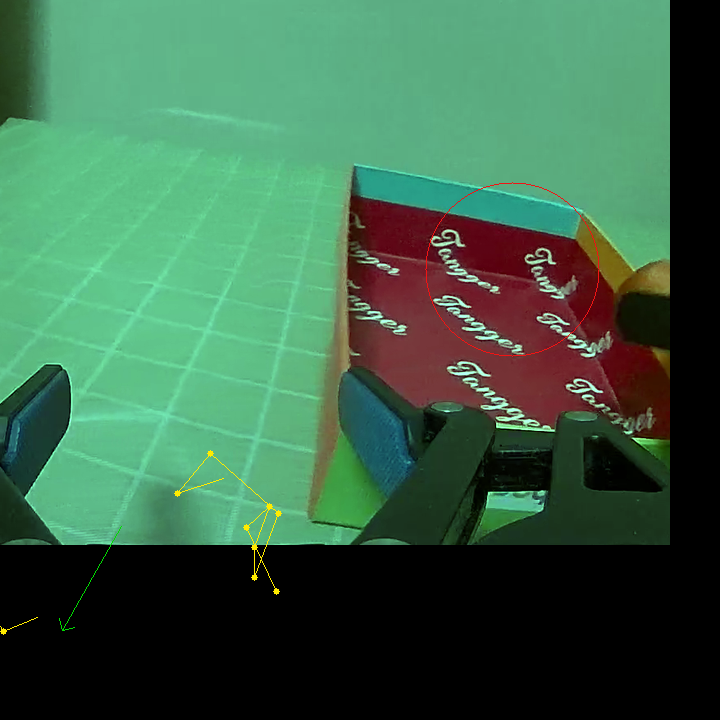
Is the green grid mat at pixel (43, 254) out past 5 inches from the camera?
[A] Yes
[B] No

A

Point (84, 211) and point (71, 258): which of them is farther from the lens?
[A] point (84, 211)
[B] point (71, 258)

A

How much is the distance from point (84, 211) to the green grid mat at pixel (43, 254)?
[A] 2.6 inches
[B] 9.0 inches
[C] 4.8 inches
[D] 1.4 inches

A

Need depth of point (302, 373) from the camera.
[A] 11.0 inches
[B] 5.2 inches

A

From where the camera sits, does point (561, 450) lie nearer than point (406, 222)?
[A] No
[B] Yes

B

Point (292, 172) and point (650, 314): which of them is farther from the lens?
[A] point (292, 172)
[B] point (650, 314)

A

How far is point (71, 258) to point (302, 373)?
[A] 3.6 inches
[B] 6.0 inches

B

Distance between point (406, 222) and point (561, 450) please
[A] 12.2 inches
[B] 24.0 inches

A

